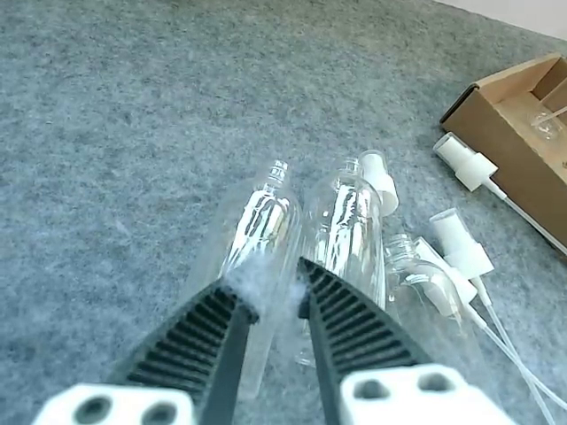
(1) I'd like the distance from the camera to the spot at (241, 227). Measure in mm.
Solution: 168 mm
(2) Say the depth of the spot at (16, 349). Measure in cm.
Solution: 15.6 cm
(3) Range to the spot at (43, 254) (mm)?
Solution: 177 mm
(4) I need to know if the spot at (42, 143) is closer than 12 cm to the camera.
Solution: nope
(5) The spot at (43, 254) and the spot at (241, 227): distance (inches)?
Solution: 3.5 in
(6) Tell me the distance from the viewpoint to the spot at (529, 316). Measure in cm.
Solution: 24.0 cm
